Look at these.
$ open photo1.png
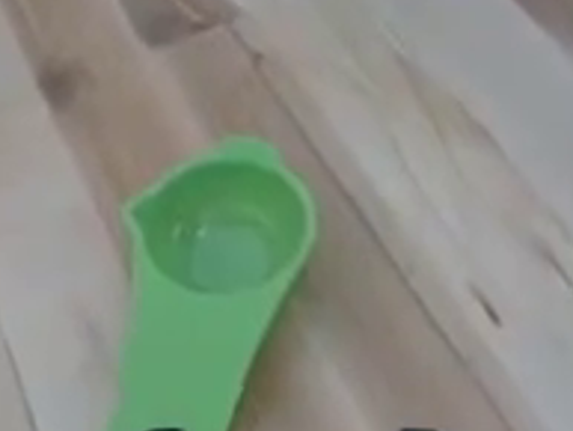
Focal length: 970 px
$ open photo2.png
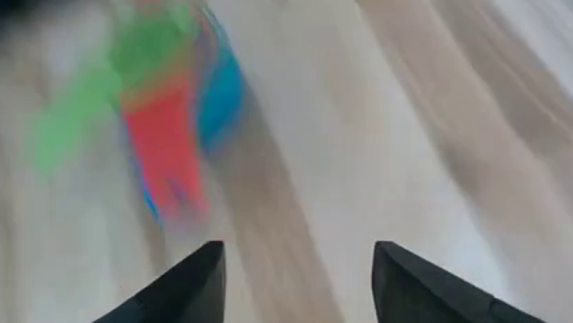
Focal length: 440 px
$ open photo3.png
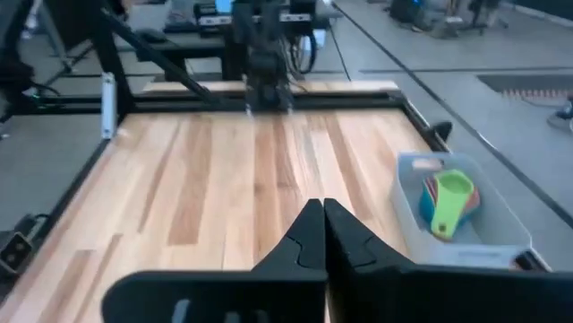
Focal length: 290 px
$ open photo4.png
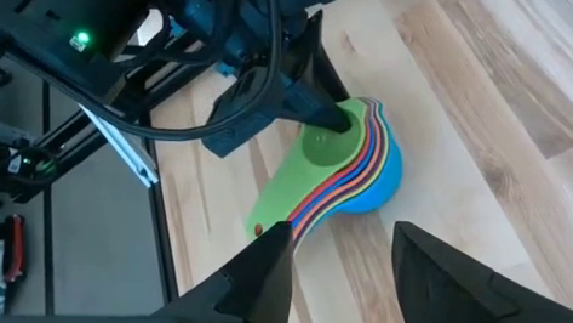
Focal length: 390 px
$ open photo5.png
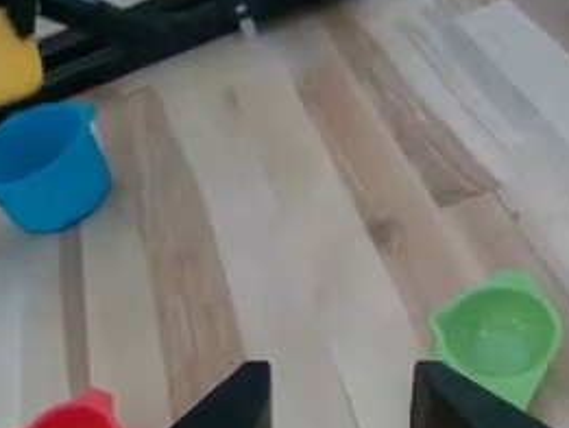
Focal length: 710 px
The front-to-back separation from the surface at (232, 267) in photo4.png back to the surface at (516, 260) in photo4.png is 189 mm.
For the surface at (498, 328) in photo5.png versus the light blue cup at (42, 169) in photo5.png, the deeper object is the light blue cup at (42, 169) in photo5.png.
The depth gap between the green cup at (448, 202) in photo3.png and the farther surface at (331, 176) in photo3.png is 148 mm.
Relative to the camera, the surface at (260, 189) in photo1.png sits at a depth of 302 mm.
